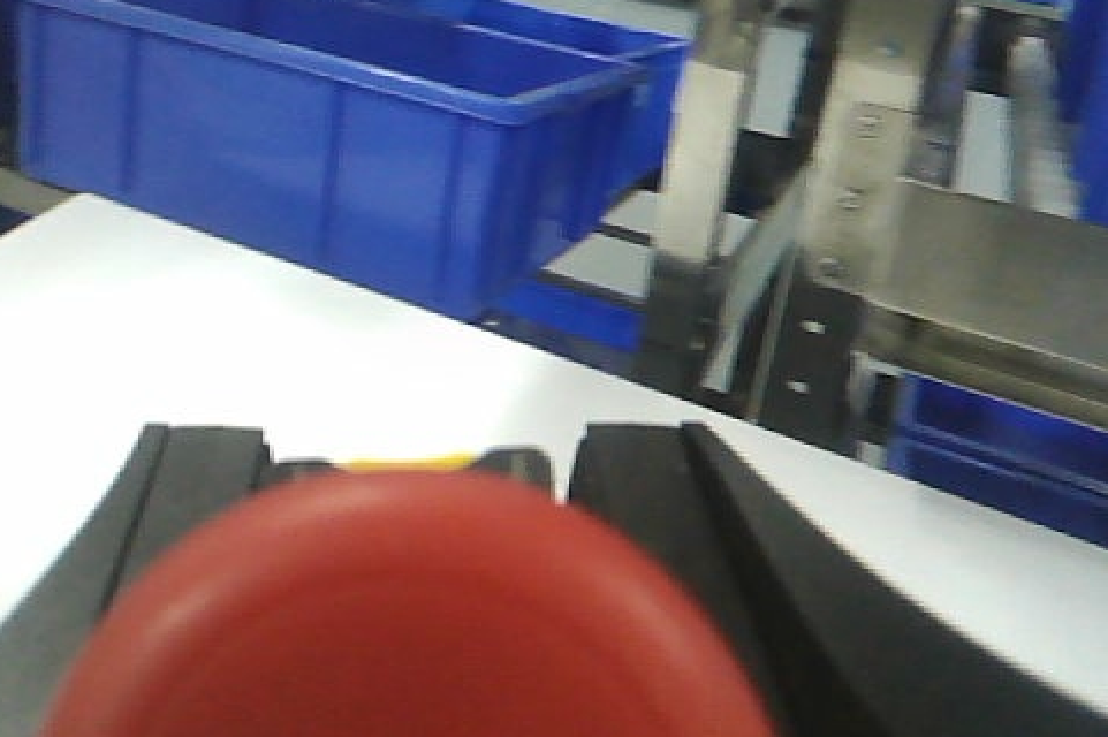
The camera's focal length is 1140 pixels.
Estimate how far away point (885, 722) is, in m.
0.070
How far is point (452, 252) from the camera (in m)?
0.833
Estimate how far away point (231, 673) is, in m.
0.067
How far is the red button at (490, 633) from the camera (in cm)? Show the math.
Real span ≈ 3.8 cm
Opposite edges: (95, 633), (715, 633)
Span in the image = 715 - 95 = 620 px
Distance = focal length · real span / span in the image = 1140 · 3.8 / 620 = 7.0 cm
